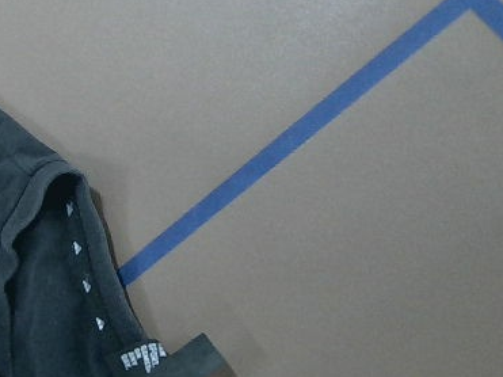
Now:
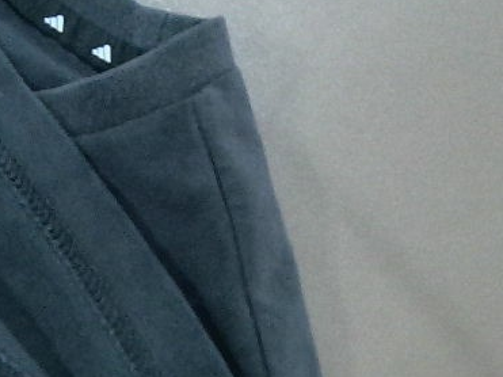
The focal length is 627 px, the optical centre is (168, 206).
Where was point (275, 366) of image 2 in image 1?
out of view
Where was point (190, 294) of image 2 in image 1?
out of view
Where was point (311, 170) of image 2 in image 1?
out of view
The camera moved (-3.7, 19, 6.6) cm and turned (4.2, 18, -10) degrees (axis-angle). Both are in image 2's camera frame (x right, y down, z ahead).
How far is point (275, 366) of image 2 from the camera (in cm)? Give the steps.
Match in image 1: out of view, so can't triangulate
Depth: about 15.5 cm
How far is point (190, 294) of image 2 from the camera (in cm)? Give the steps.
Match in image 1: out of view, so can't triangulate
Depth: about 16.2 cm
